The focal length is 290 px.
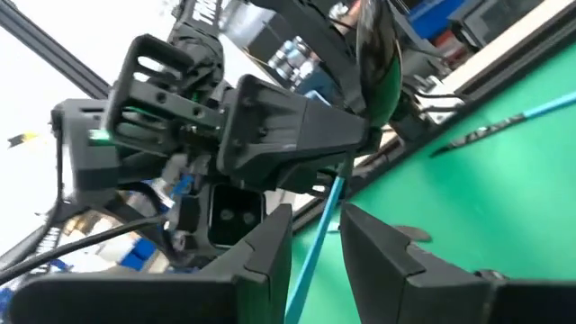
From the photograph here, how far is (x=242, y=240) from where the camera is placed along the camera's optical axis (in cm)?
7.2

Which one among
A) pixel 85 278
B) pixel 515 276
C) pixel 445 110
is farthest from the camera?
pixel 445 110

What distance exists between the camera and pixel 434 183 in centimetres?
42.1

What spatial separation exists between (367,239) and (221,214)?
0.14m

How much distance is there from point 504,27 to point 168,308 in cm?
234.5

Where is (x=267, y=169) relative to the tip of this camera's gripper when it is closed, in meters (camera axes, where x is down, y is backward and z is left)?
(-0.015, -0.063, 0.024)

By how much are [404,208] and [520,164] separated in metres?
0.15

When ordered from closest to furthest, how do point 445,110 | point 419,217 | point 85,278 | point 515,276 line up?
point 85,278 < point 515,276 < point 419,217 < point 445,110

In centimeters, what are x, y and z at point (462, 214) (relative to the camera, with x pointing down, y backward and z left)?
(6.1, -34.5, -20.6)

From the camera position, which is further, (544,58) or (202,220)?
(544,58)

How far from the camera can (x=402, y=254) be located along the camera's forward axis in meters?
0.07

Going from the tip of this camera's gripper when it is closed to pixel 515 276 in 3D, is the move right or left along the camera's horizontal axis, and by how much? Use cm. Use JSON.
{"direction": "right", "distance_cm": 18.8}

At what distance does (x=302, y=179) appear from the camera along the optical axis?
195 mm

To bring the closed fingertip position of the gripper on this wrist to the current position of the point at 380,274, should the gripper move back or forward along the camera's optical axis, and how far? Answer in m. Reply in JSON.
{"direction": "back", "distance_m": 0.037}

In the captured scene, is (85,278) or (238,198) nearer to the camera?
(85,278)

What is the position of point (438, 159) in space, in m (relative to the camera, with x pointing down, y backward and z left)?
(-0.006, -0.451, -0.232)

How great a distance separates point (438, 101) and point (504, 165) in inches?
7.57

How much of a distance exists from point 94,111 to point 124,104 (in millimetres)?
102

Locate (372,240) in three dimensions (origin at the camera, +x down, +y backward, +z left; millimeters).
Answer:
(20, -76, -21)

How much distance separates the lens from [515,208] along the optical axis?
0.30 metres

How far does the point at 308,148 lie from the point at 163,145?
3.33 inches

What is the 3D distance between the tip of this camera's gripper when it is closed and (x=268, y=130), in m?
0.07

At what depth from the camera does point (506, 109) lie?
1.335ft

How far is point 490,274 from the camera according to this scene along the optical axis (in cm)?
26.9

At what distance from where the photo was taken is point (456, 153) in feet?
1.40

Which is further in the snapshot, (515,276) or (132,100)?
(515,276)

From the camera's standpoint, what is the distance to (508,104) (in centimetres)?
41.1
